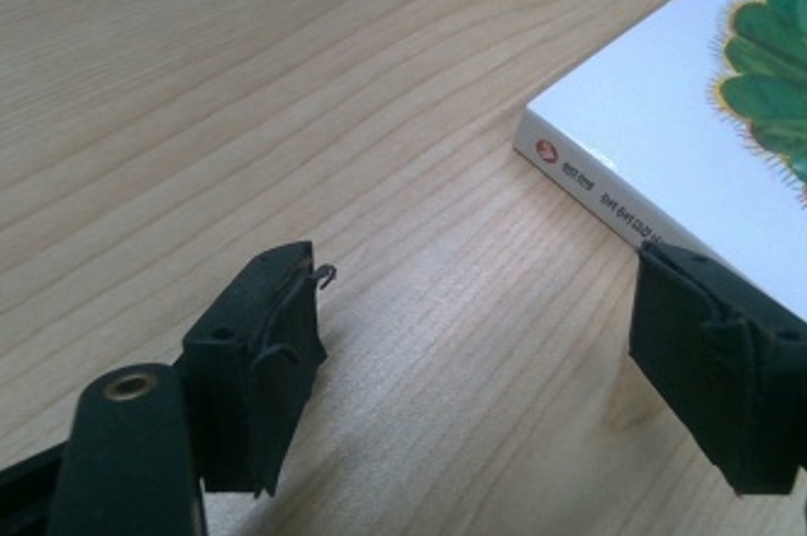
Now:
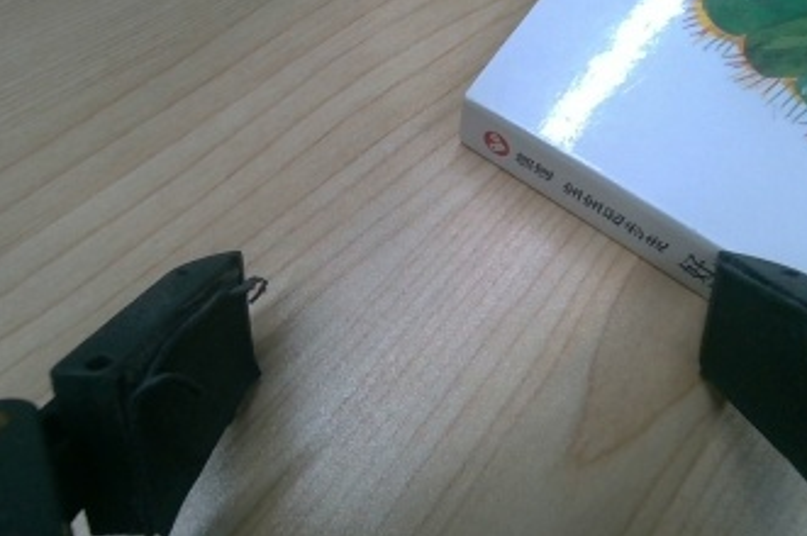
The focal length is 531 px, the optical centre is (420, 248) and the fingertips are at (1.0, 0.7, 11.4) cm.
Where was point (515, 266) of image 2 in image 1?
[558, 260]
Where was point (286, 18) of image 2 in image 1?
[352, 23]
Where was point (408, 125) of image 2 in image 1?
[464, 129]
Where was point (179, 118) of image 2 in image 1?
[255, 107]
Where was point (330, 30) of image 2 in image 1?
[392, 38]
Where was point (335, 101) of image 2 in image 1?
[398, 102]
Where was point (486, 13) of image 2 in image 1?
[533, 34]
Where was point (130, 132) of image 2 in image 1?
[210, 116]
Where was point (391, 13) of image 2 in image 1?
[448, 27]
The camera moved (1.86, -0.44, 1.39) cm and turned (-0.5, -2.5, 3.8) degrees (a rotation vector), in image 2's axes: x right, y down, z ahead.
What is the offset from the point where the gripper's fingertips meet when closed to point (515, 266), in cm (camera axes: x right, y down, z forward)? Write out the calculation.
Same point in image 1: (558, 260)
Lens distortion: small
With the camera's turn undone = (558, 260) rotated by (0.5, 2.5, -3.8) degrees = (583, 245)
Parallax in x = 583 - 515 = 68 px
Pixels from centre = 583 - 420 = 163 px
Depth = (focal length * move right - pixels from centre * move ahead) / parallax = (531 * 1.86 - 163 * 1.39) / 68 = (987.66 - 226.57) / 68 = 761.09 / 68 = 11.2 cm
Right of the camera = (x - centre x) * depth / focal length = (515 - 420) * 11.2 / 531 = 2.0 cm
Down from the camera = (y - centre y) * depth / focal length = (266 - 248) * 11.2 / 531 = 0.4 cm
Offset = (right, down, depth) - fingertips = (2.0, 0.4, 11.2) - (1.0, 0.7, 11.4) = (1.0, -0.3, -0.2) cm
Between the fingers? yes
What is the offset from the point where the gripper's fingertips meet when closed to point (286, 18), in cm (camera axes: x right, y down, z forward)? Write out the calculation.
Same point in image 1: (352, 23)
Lens distortion: small
With the camera's turn undone = (352, 23) rotated by (0.5, 2.5, -3.8) degrees = (360, 23)
Parallax in x = 360 - 286 = 74 px
Pixels from centre = 360 - 420 = -60 px
Depth = (focal length * move right - pixels from centre * move ahead) / parallax = (531 * 1.86 - (-60) * 1.39) / 74 = (987.66 - (-83.4)) / 74 = 1071.06 / 74 = 14.5 cm
Right of the camera = (x - centre x) * depth / focal length = (286 - 420) * 14.5 / 531 = -3.7 cm
Down from the camera = (y - centre y) * depth / focal length = (18 - 248) * 14.5 / 531 = -6.3 cm
Offset = (right, down, depth) - fingertips = (-3.7, -6.3, 14.5) - (1.0, 0.7, 11.4) = (-4.7, -7.0, 3.1) cm
Between the fingers? no
